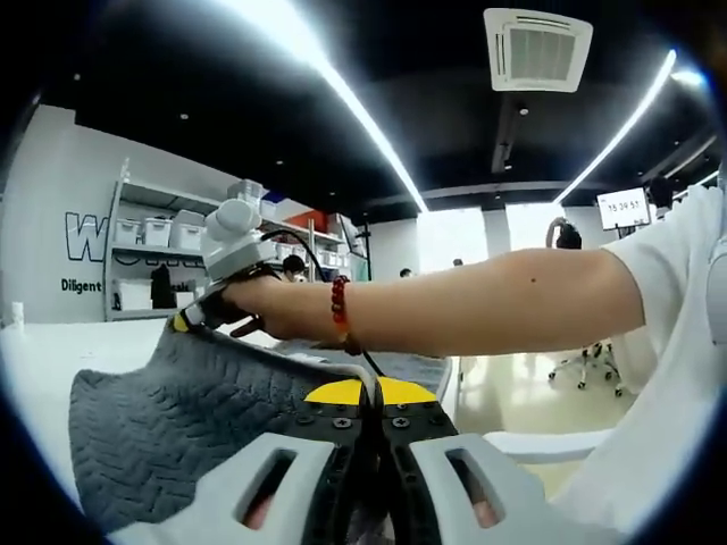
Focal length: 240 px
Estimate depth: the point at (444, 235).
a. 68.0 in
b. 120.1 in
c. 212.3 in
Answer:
c
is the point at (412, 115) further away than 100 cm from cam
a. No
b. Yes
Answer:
b
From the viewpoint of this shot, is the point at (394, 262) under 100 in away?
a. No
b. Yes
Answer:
a
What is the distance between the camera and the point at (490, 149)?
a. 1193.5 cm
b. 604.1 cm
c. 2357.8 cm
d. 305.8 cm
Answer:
d
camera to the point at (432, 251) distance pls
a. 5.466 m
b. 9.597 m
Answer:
a
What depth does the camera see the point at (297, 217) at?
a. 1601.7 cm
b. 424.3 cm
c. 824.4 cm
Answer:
b
